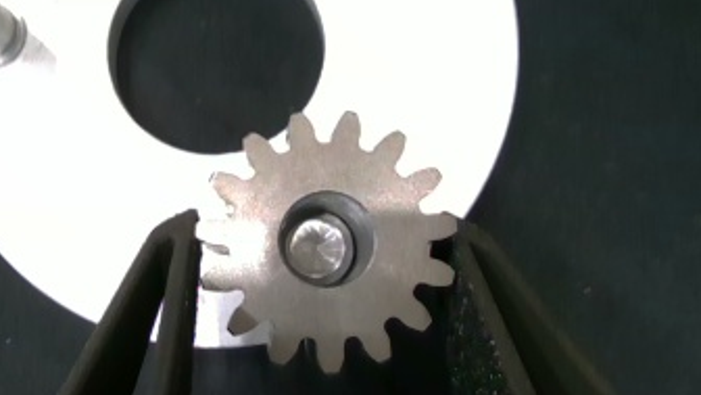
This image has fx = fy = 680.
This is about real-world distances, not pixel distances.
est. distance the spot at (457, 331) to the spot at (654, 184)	86 mm.
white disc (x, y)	(42, 174)
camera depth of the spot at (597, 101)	172 mm.
